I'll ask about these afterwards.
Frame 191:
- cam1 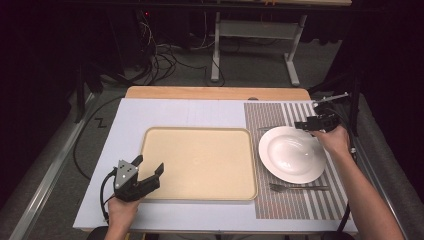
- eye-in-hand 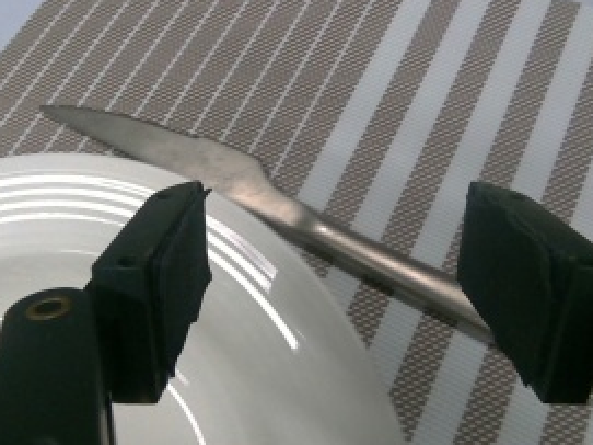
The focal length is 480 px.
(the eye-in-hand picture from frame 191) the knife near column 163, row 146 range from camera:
18.3 cm
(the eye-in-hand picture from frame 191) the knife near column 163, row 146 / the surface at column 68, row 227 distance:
5.3 cm
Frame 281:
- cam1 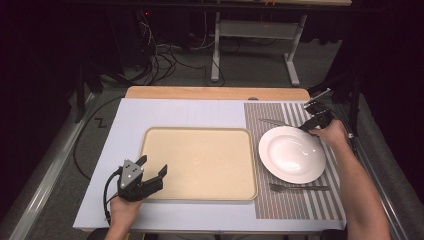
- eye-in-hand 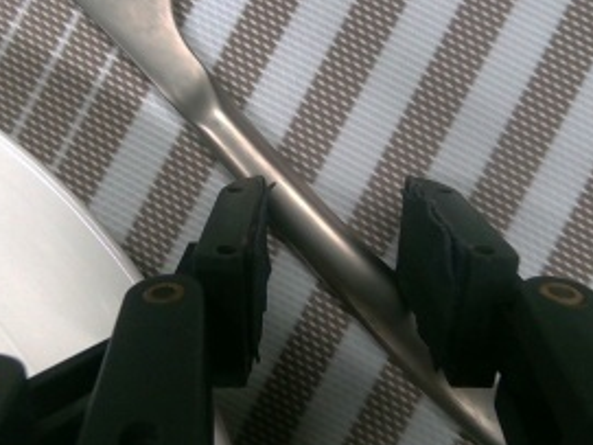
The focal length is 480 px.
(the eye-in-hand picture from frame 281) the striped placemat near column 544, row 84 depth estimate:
10.8 cm
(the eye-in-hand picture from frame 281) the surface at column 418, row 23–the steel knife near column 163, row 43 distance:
6.0 cm
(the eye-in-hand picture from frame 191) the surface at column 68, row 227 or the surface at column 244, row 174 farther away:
The surface at column 244, row 174
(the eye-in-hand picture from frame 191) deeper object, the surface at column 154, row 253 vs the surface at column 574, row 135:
The surface at column 574, row 135
